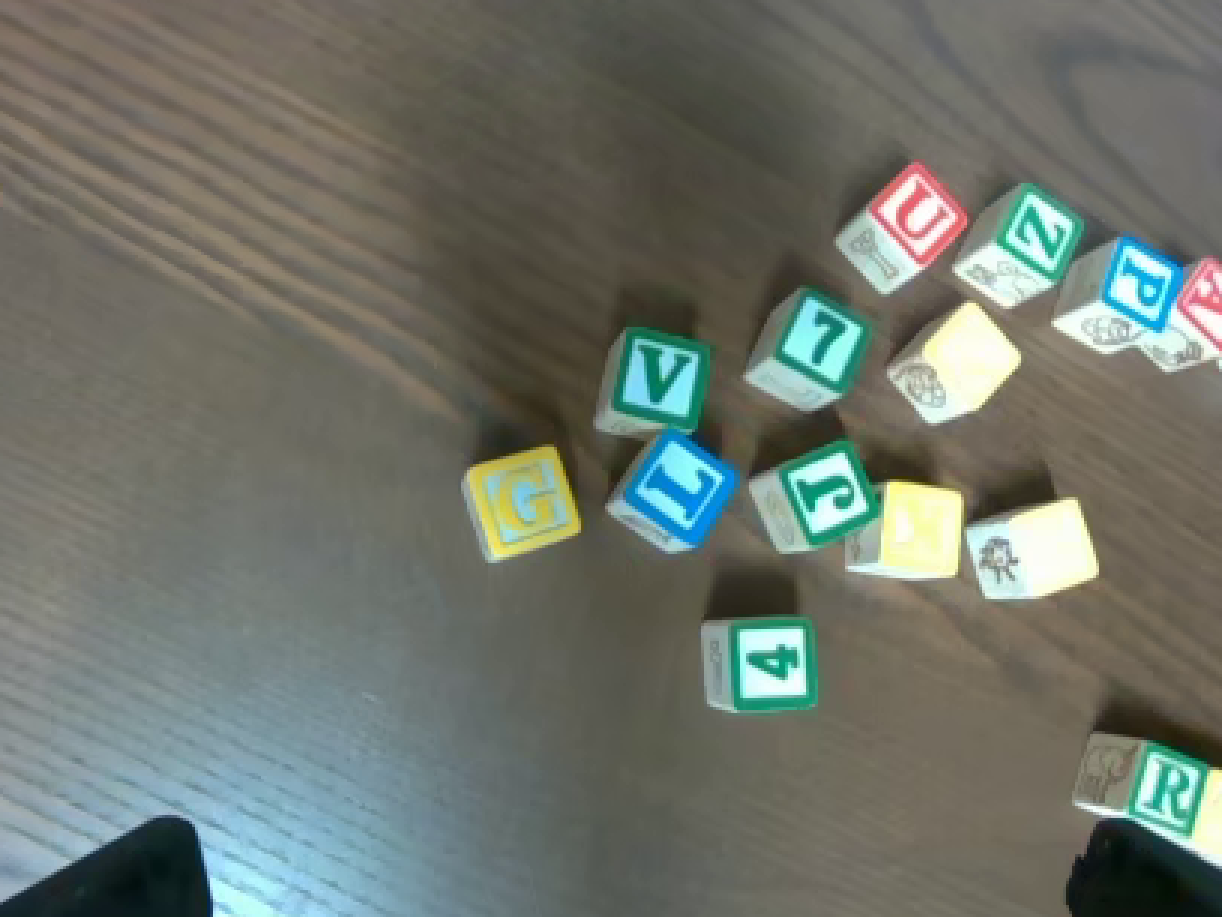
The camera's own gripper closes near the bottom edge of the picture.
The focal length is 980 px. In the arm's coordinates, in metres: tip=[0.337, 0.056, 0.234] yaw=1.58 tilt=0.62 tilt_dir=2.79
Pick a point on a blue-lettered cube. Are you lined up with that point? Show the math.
Blue-lettered cube: at (669, 501)
Where the gripper would land if lowered vertically: (455, 712)
Gap right in the image ≈ 0.065 m
Gap up in the image ≈ 0.069 m
Image right, in the arm's axes = (cos(yaw), sin(yaw)) = (cos(1.58), sin(1.58)) = (-0.009, 1.000)
Image up, in the arm's axes = (-sin(yaw), cos(yaw)) = (-1.000, -0.009)
Move = gap right × image right + gap up × image up = 0.065 × (-0.009, 1.000) + 0.069 × (-1.000, -0.009) = (-0.070, 0.064) m
New position = tip + move = (0.337, 0.056) + (-0.070, 0.064) = (0.267, 0.120) m
Length of the move = √((-0.070)² + 0.064²) = 0.095 m
Lined up (within 0.02 m)? 0.095 ≥ 0.02, so no
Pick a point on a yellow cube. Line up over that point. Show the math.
Yellow cube: at (903, 546)
Where the gripper would land if lowered vertically: (455, 712)
Gap right in the image ≈ 0.150 m
Gap up in the image ≈ 0.058 m
Image right, in the arm's axes = (cos(yaw), sin(yaw)) = (cos(1.58), sin(1.58)) = (-0.009, 1.000)
Image up, in the arm's axes = (-sin(yaw), cos(yaw)) = (-1.000, -0.009)
Move = gap right × image right + gap up × image up = 0.150 × (-0.009, 1.000) + 0.058 × (-1.000, -0.009) = (-0.059, 0.149) m
New position = tip + move = (0.337, 0.056) + (-0.059, 0.149) = (0.278, 0.205) m
Length of the move = √((-0.059)² + 0.149²) = 0.160 m
Lined up before moving (within 0.02 m)? 0.160 ≥ 0.02, so no
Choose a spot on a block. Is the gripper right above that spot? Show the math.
Block: at (956, 364)
Where the gripper would land if lowered vertically: (455, 712)
Gap right in the image ≈ 0.171 m
Gap up in the image ≈ 0.123 m
Image right, in the arm's axes = (cos(yaw), sin(yaw)) = (cos(1.58), sin(1.58)) = (-0.009, 1.000)
Image up, in the arm's axes = (-sin(yaw), cos(yaw)) = (-1.000, -0.009)
Move = gap right × image right + gap up × image up = 0.171 × (-0.009, 1.000) + 0.123 × (-1.000, -0.009) = (-0.125, 0.170) m
New position = tip + move = (0.337, 0.056) + (-0.125, 0.170) = (0.212, 0.226) m
Length of the move = √((-0.125)² + 0.170²) = 0.211 m
Lined up (within 0.02 m)? 0.211 ≥ 0.02, so no
